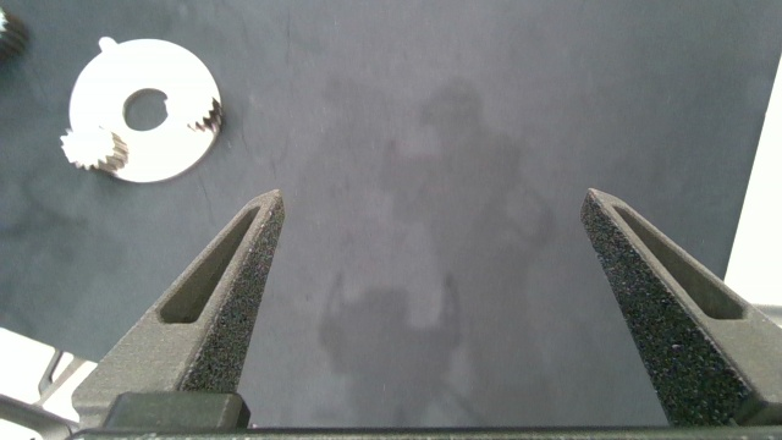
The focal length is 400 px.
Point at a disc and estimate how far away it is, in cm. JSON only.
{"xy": [160, 154], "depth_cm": 37.5}
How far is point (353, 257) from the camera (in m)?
0.377
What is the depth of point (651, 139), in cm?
40.7
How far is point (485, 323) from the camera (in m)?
0.374
